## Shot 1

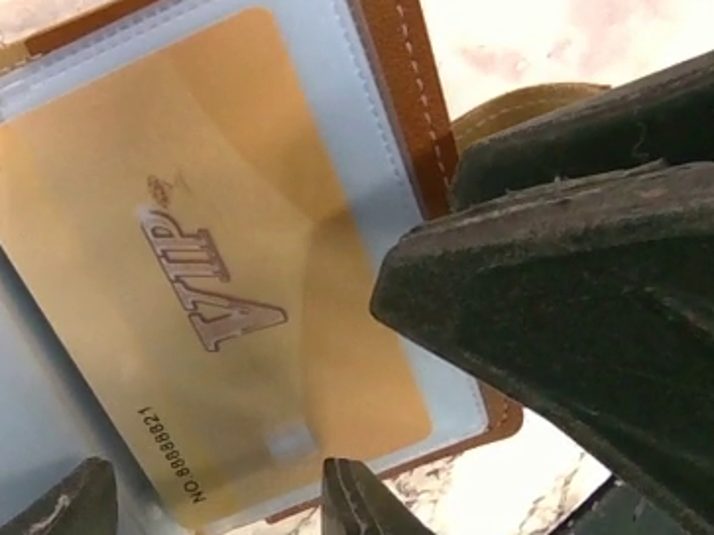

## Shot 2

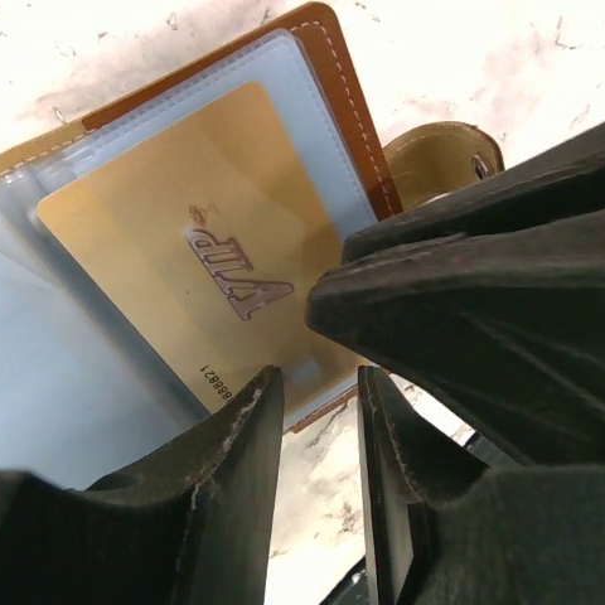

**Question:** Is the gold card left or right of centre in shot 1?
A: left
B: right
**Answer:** A: left

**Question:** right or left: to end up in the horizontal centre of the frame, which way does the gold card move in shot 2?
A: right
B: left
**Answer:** A: right

